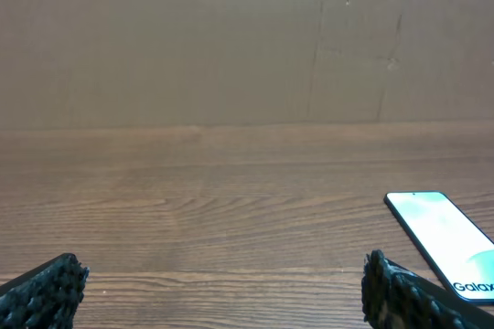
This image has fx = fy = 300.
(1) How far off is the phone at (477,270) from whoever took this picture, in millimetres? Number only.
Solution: 280
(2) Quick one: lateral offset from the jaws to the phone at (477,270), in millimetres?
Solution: 239 to the right
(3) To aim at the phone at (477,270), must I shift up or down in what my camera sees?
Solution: down
